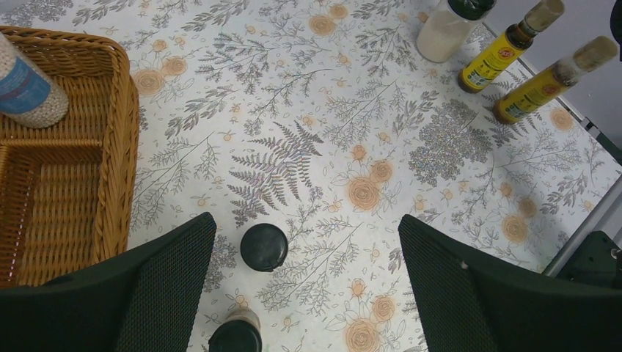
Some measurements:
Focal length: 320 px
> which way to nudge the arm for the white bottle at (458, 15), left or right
right
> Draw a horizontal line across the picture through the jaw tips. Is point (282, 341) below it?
yes
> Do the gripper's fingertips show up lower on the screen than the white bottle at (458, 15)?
yes
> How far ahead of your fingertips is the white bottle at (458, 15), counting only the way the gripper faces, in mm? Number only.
344
